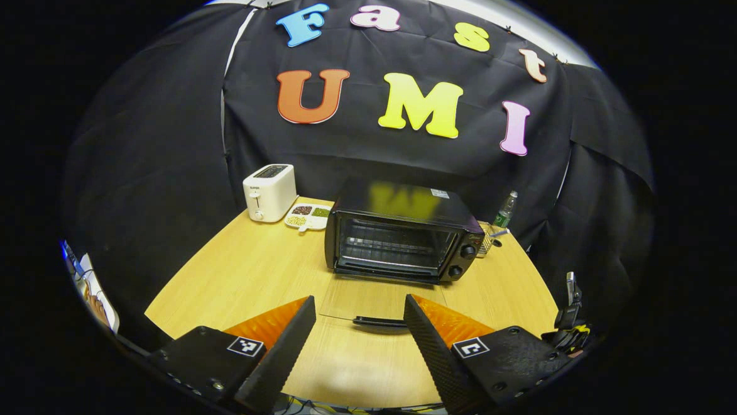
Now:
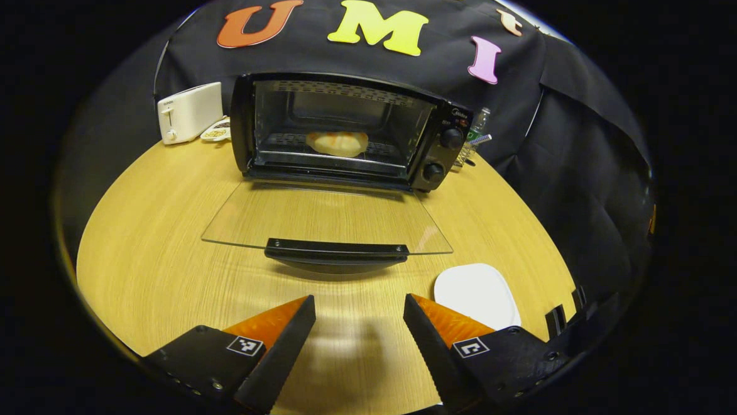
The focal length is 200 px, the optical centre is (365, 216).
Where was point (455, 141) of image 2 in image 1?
[470, 255]
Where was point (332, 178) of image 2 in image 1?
[389, 276]
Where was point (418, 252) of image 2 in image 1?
hidden
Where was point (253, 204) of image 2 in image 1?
[337, 290]
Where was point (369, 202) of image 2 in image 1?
[411, 291]
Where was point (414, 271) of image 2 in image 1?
hidden
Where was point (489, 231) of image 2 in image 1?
[493, 308]
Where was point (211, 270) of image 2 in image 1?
[313, 329]
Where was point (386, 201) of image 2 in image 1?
[422, 290]
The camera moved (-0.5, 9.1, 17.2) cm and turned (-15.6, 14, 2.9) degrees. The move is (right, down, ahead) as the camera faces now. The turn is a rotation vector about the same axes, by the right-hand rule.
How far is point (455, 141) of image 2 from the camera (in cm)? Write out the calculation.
Same point in image 1: (470, 255)
Lens distortion: too large to triangulate
Depth by eye ≈ 23.7 cm
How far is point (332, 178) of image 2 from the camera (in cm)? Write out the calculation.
Same point in image 1: (389, 276)
Lens distortion: too large to triangulate
Depth by eye ≈ 27.8 cm
